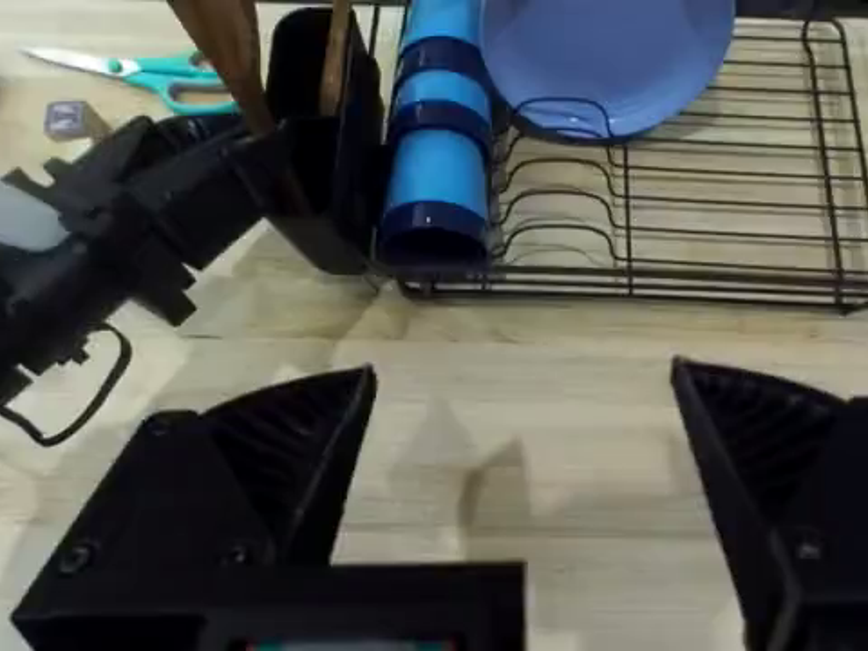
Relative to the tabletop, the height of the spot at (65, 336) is 19.1 centimeters.
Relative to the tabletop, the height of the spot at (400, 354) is 0.0 centimeters.
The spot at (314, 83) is 8.4 centimeters above the tabletop.
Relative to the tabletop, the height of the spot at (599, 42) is 8.4 centimeters.
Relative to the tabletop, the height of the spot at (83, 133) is 2.7 centimeters.
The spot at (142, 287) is 18.9 centimeters above the tabletop.
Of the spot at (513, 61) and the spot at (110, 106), the spot at (110, 106) is lower.
